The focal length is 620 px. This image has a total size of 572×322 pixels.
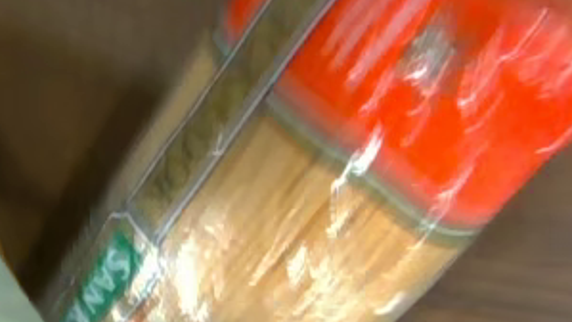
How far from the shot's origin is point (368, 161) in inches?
5.49

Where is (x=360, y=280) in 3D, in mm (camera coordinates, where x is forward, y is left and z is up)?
(151, -17, -28)

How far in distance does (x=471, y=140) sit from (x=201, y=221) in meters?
0.067

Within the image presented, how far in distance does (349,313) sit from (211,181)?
0.047 meters

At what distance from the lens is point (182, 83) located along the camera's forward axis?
0.172m

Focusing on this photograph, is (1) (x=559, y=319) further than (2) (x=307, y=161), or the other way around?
(1) (x=559, y=319)

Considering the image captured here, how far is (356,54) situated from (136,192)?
75 mm

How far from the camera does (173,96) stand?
0.174 meters

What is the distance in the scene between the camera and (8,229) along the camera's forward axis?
0.228m

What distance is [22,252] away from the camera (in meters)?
0.227

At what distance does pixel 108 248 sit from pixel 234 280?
4.4 cm

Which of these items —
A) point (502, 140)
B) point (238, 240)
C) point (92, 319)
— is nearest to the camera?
point (502, 140)

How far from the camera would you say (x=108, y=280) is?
0.175 m

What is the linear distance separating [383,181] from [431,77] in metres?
0.023

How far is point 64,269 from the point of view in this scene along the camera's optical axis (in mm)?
200

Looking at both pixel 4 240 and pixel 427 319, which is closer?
pixel 427 319

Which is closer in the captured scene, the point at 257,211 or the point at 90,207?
the point at 257,211

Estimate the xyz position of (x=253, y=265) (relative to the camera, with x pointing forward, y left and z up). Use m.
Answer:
(0.154, 0.008, -0.026)

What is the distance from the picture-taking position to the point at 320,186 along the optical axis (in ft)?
0.472

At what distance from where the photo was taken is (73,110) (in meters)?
0.208

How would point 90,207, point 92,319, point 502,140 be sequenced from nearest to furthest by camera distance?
point 502,140 → point 92,319 → point 90,207

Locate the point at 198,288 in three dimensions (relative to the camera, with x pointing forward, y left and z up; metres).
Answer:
(0.162, 0.023, -0.034)
